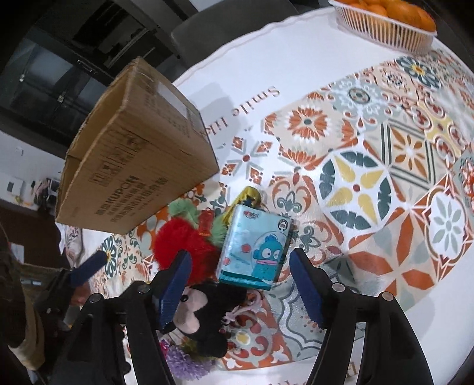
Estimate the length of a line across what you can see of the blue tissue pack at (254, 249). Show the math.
Physical size: about 7.1 cm
Edge pixels: (244, 287), (265, 211)
Size in the image = sqrt((265 - 244)^2 + (287 - 211)^2) = 79 px
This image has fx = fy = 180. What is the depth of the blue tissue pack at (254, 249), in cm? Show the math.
Depth = focal length * physical size / size in the image = 180 * 7.1 / 79 = 16.2 cm
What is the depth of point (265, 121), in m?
0.225
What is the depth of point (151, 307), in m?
0.067
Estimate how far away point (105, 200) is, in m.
0.191
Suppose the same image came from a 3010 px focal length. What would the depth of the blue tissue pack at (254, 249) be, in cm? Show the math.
Depth = focal length * physical size / size in the image = 3010 * 7.1 / 79 = 270.5 cm
